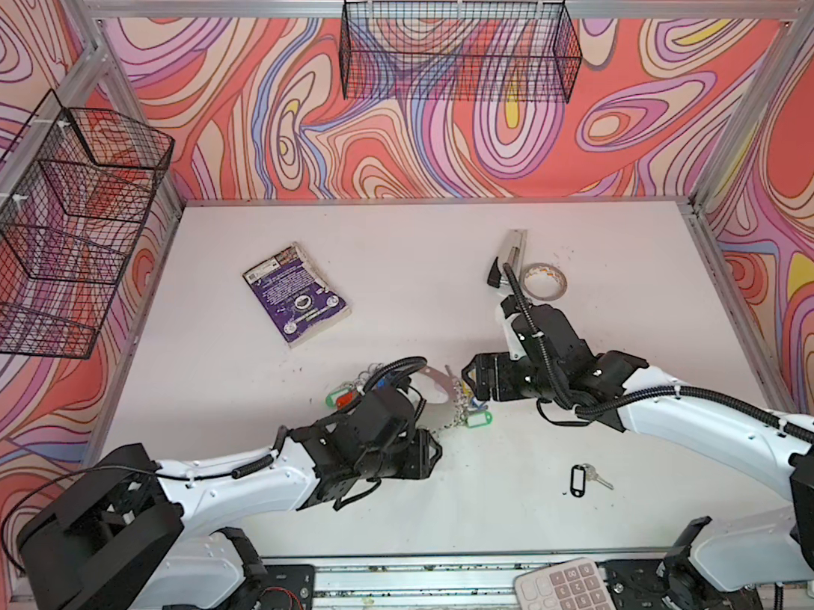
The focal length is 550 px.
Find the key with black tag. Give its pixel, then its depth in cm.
(580, 474), 85.6 cm
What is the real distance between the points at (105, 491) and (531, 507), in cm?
60.1
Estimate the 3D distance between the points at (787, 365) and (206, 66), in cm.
120.7
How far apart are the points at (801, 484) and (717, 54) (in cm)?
85.0
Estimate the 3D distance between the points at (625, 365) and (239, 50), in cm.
84.5
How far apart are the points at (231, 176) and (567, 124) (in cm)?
73.8
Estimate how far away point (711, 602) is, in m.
0.66
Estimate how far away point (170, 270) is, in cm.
113.0
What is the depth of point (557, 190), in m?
1.28
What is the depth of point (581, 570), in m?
0.76
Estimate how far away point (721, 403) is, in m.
0.53
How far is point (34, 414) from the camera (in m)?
0.80
